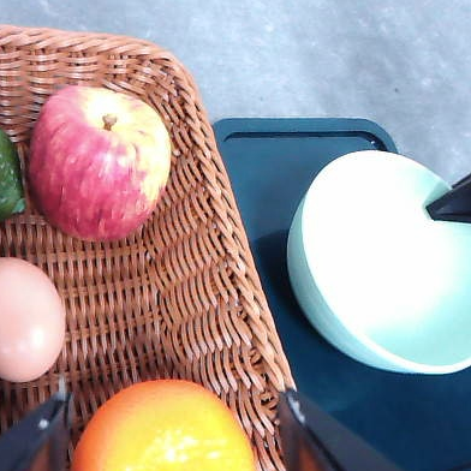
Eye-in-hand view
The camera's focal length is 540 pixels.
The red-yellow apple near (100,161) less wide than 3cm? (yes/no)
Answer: No.
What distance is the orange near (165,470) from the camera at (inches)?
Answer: It's roughly 8.4in from the lens.
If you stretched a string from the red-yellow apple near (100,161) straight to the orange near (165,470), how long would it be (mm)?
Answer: I'd say 137mm.
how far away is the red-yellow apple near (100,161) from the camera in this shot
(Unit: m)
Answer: It's about 0.250m away.
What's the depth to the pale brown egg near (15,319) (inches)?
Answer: Depth: 9.4in.
